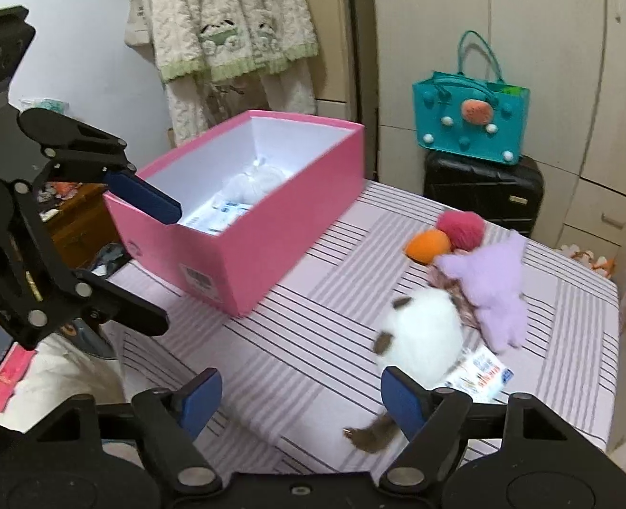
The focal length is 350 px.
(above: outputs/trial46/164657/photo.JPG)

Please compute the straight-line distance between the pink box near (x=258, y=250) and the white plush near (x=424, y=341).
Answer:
That's roughly 17.7 cm.
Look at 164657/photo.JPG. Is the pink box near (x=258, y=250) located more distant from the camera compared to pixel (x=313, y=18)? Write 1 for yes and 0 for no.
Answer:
0
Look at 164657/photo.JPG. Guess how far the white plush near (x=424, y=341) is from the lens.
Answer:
I'd say 25.0 cm.
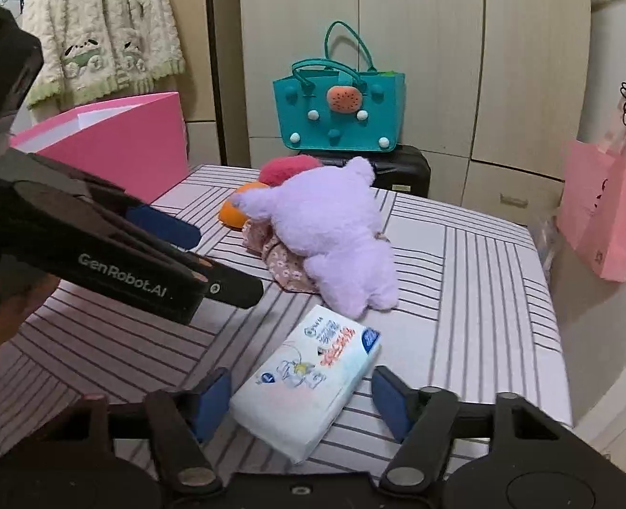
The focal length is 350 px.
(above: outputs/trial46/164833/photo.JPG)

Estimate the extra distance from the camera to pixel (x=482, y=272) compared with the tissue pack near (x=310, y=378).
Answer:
Approximately 10.8 cm.
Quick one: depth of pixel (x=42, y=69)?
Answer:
About 63.8 cm from the camera.
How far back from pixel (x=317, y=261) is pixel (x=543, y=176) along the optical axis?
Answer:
Looks like 72.4 cm.
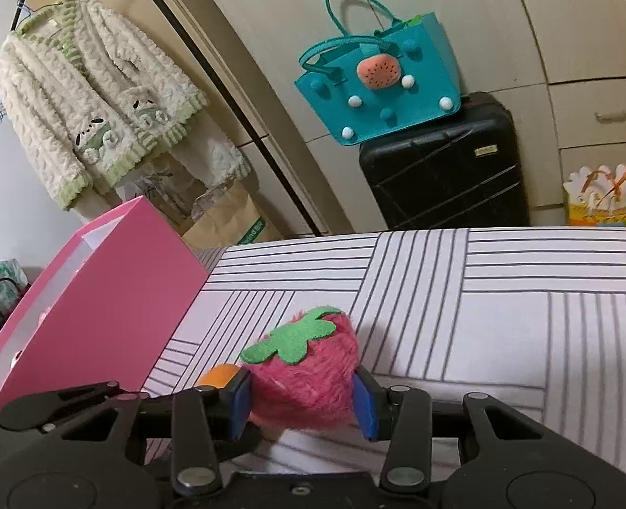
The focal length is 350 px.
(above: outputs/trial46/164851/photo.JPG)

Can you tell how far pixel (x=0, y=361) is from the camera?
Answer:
It's 29.2 cm away.
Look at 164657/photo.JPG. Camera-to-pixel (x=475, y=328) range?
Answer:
It's about 32.6 cm away.
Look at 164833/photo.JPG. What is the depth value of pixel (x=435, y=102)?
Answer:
That's 91.9 cm.
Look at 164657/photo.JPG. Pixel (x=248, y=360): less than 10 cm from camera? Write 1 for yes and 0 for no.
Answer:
0
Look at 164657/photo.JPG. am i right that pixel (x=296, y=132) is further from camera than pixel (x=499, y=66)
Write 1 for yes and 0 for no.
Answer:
0
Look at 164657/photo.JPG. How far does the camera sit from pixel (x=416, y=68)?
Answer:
It's roughly 96.8 cm from the lens.
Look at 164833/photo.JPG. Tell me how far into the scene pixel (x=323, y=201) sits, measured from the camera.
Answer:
I'd estimate 21.5 cm.
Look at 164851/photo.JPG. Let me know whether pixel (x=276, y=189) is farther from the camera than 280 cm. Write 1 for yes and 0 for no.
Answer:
0
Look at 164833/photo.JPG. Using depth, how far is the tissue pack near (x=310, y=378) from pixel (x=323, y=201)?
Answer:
I get 10.8 cm.
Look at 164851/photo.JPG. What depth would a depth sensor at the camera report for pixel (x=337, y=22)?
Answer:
68.7 cm, roughly.
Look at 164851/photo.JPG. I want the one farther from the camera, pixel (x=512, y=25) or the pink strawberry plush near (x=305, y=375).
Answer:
Pixel (x=512, y=25) is further away.
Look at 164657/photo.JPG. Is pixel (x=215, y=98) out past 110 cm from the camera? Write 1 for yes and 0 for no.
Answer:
1
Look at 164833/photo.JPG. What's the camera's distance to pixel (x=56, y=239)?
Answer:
Roughly 9.1 cm.
